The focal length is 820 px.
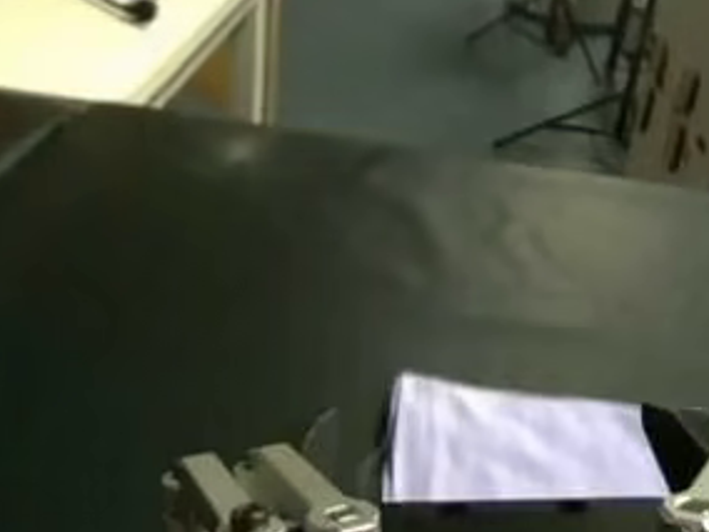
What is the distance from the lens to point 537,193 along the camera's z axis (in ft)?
1.804

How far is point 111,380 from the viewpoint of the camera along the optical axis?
379 millimetres

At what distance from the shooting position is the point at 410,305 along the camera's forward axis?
1.436 ft

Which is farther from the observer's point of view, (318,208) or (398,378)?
(318,208)

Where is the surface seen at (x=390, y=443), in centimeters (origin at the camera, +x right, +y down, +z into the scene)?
(1.6, 7.4, 35.1)

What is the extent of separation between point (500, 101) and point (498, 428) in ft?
8.659

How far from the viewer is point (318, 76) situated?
2926 millimetres

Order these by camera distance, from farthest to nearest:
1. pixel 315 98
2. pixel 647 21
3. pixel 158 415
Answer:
pixel 315 98, pixel 647 21, pixel 158 415

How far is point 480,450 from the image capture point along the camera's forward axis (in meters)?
0.346

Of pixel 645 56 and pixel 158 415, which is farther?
pixel 645 56

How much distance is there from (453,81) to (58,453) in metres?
2.799

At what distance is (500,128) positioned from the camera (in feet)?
8.727

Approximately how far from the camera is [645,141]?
1889 millimetres

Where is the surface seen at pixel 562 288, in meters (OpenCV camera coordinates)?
(0.120, 0.013, 0.460)

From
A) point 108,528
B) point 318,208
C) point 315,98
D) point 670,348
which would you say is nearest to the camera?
point 108,528

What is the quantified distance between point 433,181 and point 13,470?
314 millimetres

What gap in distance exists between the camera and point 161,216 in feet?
1.617

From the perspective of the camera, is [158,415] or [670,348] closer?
[158,415]

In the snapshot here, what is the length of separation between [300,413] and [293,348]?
43 millimetres

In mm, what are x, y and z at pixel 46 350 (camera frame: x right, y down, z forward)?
(-137, 38, 392)

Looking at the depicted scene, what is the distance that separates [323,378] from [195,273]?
103 mm

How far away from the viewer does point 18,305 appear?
1.371 ft

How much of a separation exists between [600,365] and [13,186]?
0.353m
